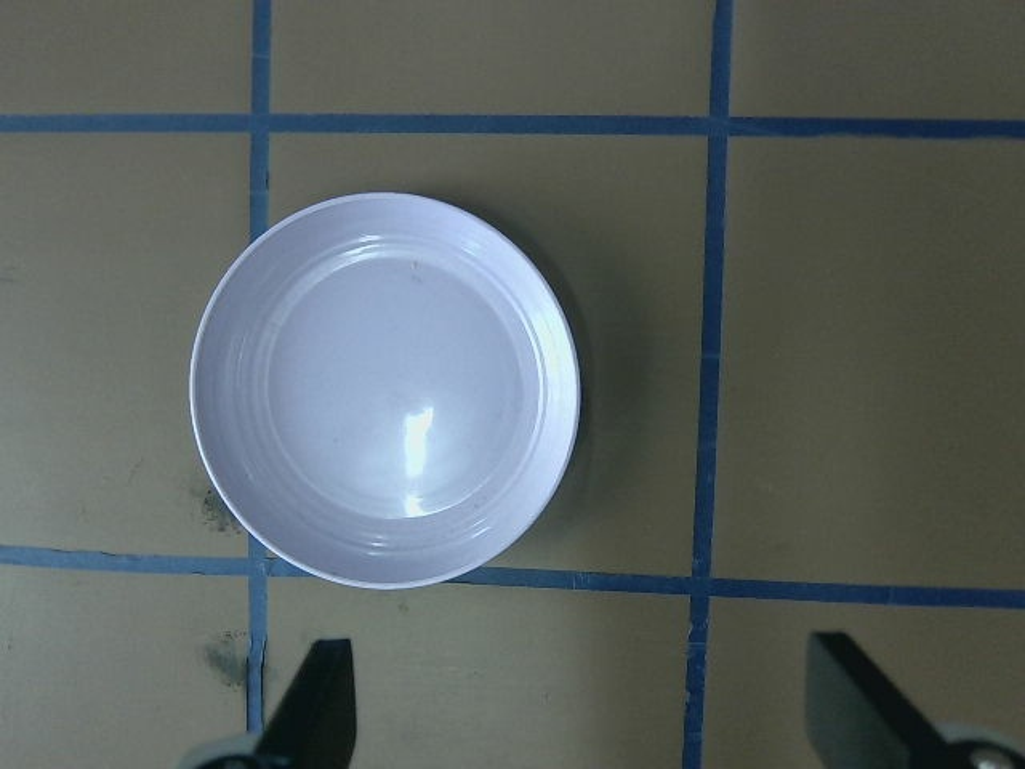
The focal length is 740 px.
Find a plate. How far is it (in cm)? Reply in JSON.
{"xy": [386, 375], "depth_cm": 39.7}
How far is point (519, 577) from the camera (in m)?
0.400
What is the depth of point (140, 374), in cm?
40.9
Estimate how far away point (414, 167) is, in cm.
39.4
